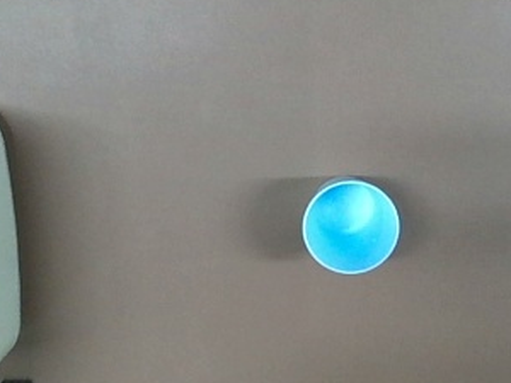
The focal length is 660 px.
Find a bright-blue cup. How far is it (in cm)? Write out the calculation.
Location: (353, 220)
Edge pixels: (304, 226), (399, 226)
Span in pixels = 399 - 304 = 95 px
Physical span ≈ 8.4 cm
Depth = focal length × physical span / span in pixels = 660 × 8.4 / 95 = 58.4 cm
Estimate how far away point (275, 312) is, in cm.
63.0
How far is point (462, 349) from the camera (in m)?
0.64
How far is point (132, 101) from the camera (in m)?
0.60
